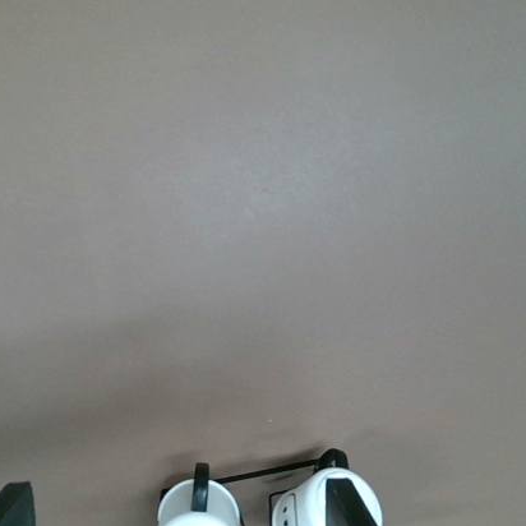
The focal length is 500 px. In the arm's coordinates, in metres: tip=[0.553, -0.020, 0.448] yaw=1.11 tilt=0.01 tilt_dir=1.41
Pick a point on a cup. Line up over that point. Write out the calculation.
Cup: pixel (198, 516)
Where the gripper would land: (199, 315)
Offset right in the image ≈ -0.002 m
Offset up in the image ≈ -0.190 m
Image right, in the arm's axes = (cos(yaw), sin(yaw)) = (cos(1.11), sin(1.11)) = (0.445, 0.896)
Image up, in the arm's axes = (-sin(yaw), cos(yaw)) = (-0.896, 0.445)
Move = offset right × image right + offset up × image up = -0.002 × (0.445, 0.896) + (-0.190) × (-0.896, 0.445) = (0.169, -0.086) m
Target = tip + move = (0.553, -0.020) + (0.169, -0.086) = (0.722, -0.106) m
Distance to move = √(0.169² + (-0.086)²) = 0.190 m
Already lined up (within 0.02 m)? 0.190 ≥ 0.02, so no
